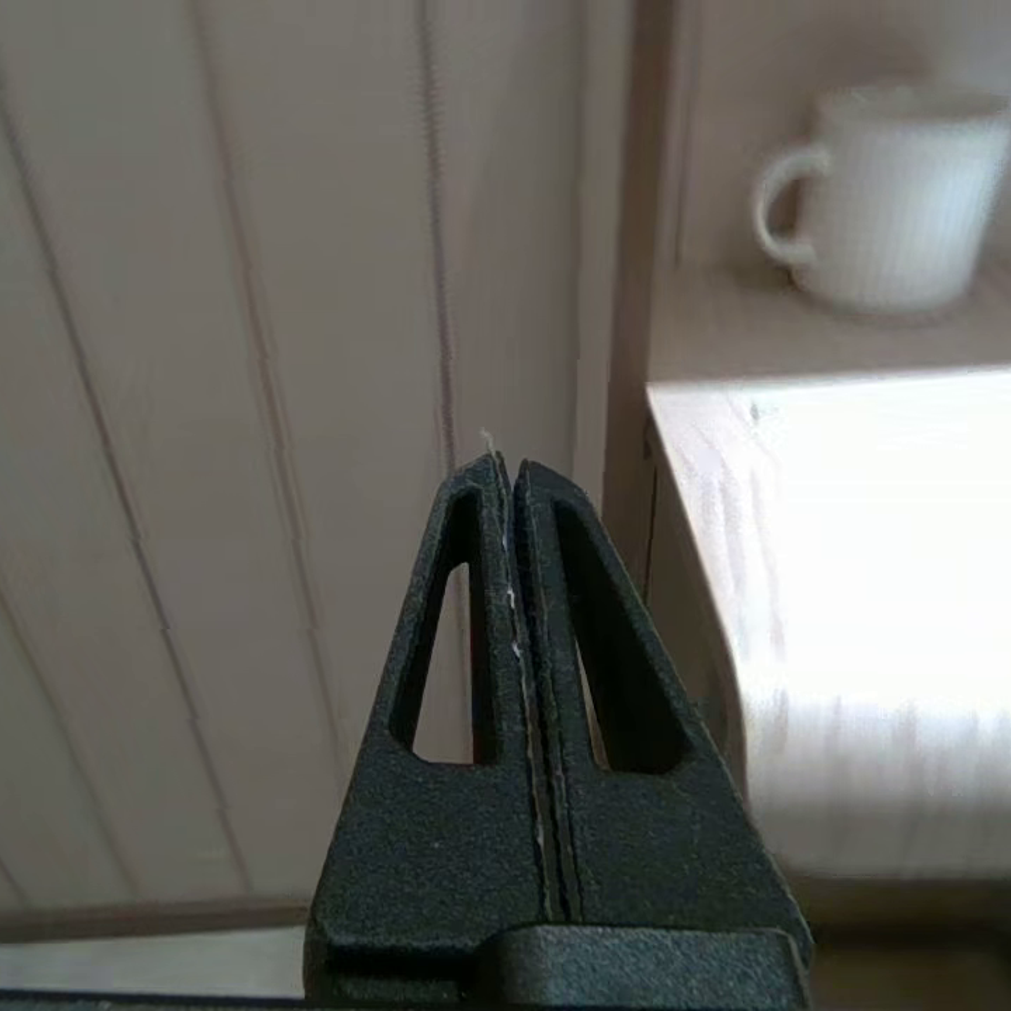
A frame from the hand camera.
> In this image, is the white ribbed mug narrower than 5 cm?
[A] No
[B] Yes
A
